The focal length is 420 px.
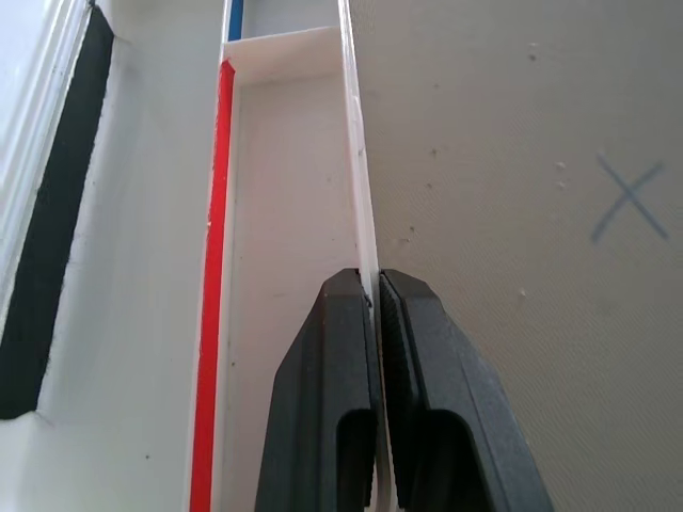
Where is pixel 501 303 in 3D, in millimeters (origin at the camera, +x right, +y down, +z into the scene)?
(39, 11, 104)

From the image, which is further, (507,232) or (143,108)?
(143,108)

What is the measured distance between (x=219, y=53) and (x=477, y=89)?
0.087 metres

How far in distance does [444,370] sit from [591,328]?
0.057 m

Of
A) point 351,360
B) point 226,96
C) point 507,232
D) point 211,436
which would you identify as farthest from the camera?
point 226,96

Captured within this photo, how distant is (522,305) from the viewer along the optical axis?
10.4 centimetres

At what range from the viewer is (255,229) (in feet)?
0.395

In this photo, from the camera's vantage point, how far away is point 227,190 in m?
0.125

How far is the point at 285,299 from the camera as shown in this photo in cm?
11.0

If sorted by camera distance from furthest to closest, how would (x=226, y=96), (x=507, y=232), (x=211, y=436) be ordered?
(x=226, y=96)
(x=507, y=232)
(x=211, y=436)

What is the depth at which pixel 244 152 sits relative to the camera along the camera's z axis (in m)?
0.132

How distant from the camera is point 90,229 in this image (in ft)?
0.407

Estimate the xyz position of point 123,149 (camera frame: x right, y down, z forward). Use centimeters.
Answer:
(-7.0, -3.4, 13.3)

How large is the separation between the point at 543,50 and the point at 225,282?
0.126 meters

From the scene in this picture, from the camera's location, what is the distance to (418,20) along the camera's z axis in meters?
0.145

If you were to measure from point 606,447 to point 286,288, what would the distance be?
8.2 centimetres

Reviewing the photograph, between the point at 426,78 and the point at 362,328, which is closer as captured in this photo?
the point at 362,328

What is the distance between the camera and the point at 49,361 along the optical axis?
0.112 metres

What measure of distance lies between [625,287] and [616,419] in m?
0.033

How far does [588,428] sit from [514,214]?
0.179 feet

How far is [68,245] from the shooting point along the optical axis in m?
0.122

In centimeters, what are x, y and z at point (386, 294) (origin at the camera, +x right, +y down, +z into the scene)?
(0.9, 0.8, 8.8)
